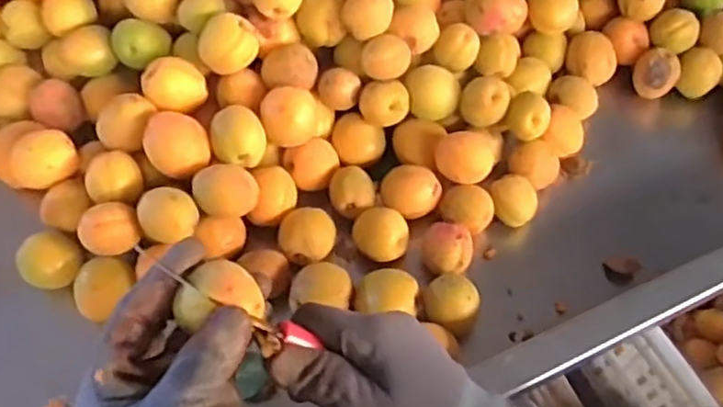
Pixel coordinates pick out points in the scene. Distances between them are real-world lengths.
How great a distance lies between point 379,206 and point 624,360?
14.82 inches

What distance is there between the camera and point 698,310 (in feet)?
2.70

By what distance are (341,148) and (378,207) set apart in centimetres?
6.5

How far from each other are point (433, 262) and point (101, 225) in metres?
0.23

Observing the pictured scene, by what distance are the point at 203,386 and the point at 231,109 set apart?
10.24 inches

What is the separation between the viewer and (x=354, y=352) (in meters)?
0.35

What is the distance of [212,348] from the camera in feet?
1.03

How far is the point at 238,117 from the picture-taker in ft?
1.69

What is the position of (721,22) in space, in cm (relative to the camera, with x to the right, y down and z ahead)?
(32.0, -16.1, 58.3)

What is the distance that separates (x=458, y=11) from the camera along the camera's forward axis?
1.872 ft

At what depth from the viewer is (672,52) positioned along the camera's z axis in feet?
1.93

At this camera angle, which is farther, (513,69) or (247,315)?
(513,69)

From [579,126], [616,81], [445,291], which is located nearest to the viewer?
[445,291]

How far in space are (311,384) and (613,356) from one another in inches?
20.29

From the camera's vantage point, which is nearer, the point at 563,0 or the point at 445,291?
the point at 445,291

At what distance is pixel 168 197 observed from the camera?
48.4 centimetres

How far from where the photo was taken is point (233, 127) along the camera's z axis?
51.0 cm

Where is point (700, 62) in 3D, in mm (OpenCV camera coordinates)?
(308, -128, 597)

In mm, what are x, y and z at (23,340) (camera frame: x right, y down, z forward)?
(-240, 97, 509)

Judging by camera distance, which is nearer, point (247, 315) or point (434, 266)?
point (247, 315)

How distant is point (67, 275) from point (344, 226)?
0.20 meters

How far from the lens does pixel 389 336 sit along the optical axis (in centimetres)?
34.8

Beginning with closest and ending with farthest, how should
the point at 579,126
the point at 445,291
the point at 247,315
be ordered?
the point at 247,315 → the point at 445,291 → the point at 579,126
